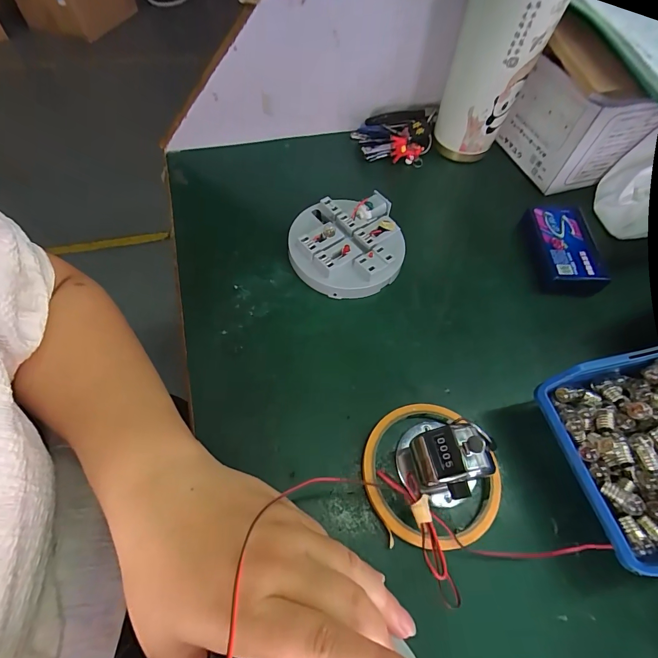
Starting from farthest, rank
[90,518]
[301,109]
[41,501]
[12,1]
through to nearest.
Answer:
1. [12,1]
2. [301,109]
3. [90,518]
4. [41,501]

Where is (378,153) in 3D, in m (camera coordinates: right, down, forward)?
(0.055, -0.196, 0.408)

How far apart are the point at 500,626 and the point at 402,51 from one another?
567mm

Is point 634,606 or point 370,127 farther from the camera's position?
point 370,127

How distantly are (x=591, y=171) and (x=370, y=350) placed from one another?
0.33 m

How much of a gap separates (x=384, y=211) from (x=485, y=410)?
194 millimetres

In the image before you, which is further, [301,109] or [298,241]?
[301,109]

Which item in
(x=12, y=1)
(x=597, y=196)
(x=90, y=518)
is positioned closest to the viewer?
(x=90, y=518)

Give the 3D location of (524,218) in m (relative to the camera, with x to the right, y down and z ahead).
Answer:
(0.196, -0.112, 0.368)

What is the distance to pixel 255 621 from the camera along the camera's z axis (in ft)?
0.51

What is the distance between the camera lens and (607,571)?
8.88 inches

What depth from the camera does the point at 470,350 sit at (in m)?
0.29

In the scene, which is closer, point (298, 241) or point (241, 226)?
point (298, 241)

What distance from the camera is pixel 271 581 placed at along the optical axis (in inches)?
6.56

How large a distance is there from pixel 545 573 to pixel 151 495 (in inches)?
9.21

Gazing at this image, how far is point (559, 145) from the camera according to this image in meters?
0.37

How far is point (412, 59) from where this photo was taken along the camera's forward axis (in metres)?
0.48

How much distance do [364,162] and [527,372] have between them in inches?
11.00

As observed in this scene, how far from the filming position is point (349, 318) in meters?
0.30

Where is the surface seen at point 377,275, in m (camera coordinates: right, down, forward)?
(0.040, -0.045, 0.306)

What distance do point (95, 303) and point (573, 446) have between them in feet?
1.15

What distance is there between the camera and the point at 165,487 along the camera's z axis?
19.1 cm

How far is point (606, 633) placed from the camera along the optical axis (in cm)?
20.9
